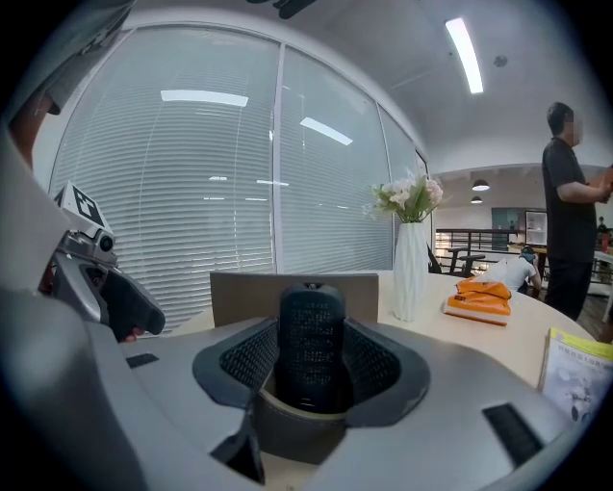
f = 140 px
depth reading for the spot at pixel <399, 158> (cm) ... 137.0
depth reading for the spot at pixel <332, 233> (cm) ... 81.1
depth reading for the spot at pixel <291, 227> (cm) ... 66.7
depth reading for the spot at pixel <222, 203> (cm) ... 51.1
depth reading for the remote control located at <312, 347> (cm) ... 9.2
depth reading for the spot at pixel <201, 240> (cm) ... 47.6
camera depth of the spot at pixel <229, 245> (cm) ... 53.1
